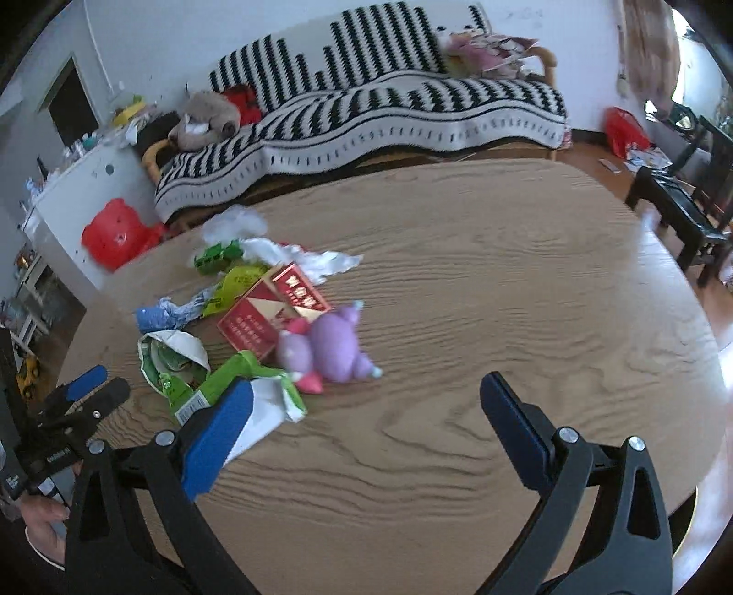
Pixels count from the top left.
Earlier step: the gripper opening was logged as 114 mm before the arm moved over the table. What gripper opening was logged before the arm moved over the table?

The gripper opening was logged as 114 mm.

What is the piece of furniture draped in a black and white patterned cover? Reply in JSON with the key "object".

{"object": "sofa"}

what depth is the torn green carton at x=215, y=384 at
Give it in m. Number only.

0.185

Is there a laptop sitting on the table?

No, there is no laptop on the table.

In terms of depth, which comes first from the camera: the blue wrapper at x=155, y=315 or the purple plush toy at x=334, y=343?

purple plush toy

Give an estimate of the distance between the purple plush toy at x=334, y=343 and the blue wrapper at x=155, y=315. Give it in m. Number only.

0.228

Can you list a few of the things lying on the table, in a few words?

Crumpled wrappers, a red box, a purple toy

